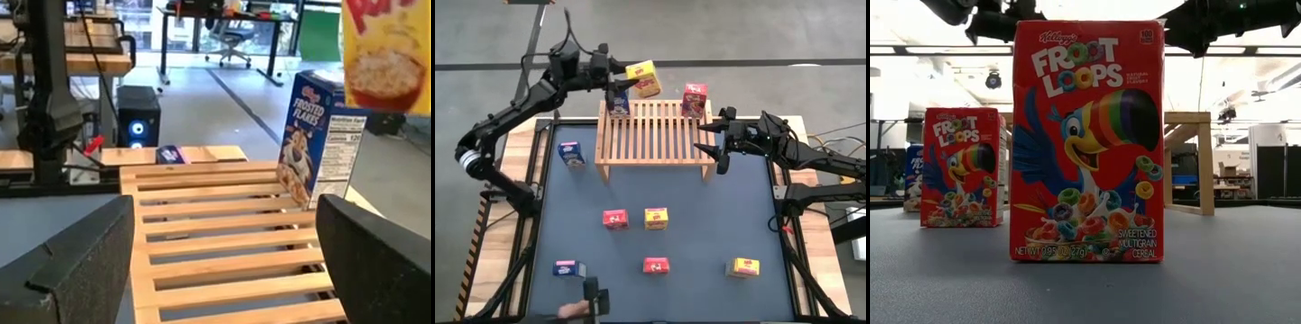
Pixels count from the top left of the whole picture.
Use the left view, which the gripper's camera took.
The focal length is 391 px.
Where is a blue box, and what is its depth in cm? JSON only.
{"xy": [320, 152], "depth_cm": 35.9}
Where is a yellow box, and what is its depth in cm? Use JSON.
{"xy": [409, 14], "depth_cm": 22.2}
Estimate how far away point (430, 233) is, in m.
2.166
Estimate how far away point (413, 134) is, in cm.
354.8
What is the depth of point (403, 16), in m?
0.226
